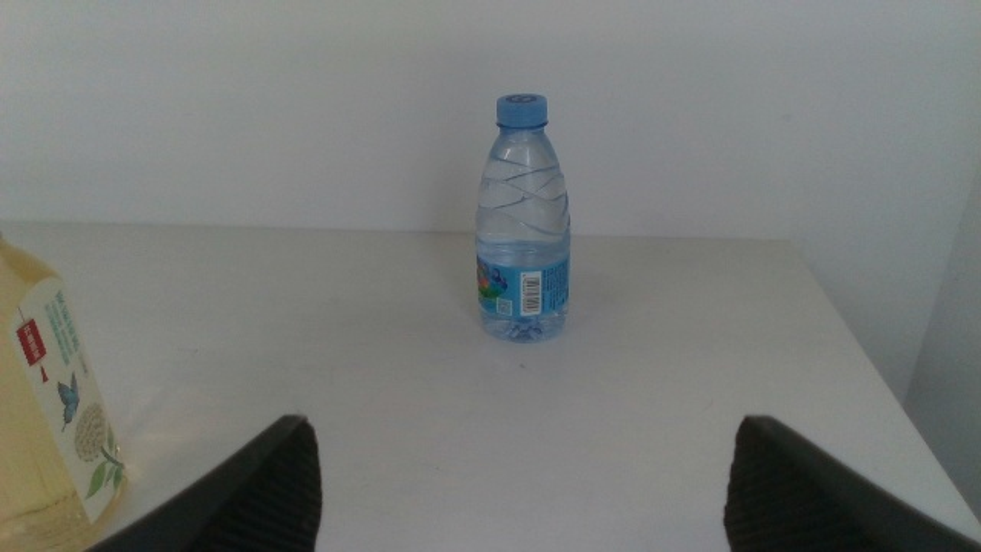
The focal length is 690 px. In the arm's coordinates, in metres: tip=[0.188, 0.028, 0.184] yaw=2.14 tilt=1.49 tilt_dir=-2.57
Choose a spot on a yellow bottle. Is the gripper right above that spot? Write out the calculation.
Yellow bottle: pixel (46, 400)
Where the gripper would land: below the picture
Error right in the picture ~ -0.200 m
Error up in the picture ~ 0.155 m
Picture right, in the arm's axes = (cos(yaw), sin(yaw)) = (cos(2.14), sin(2.14)) = (-0.539, 0.842)
Picture up, in the arm's axes = (-sin(yaw), cos(yaw)) = (-0.842, -0.539)
Move = error right * picture right + error up * picture up = -0.200 * (-0.539, 0.842) + 0.155 * (-0.842, -0.539) = (-0.023, -0.252) m
Goal = tip + move = (0.188, 0.028) + (-0.023, -0.252) = (0.165, -0.224) m
Distance to move = sqrt((-0.023)**2 + (-0.252)**2) = 0.253 m
Lined up (within 0.02 m)? 0.253 >= 0.02, so no
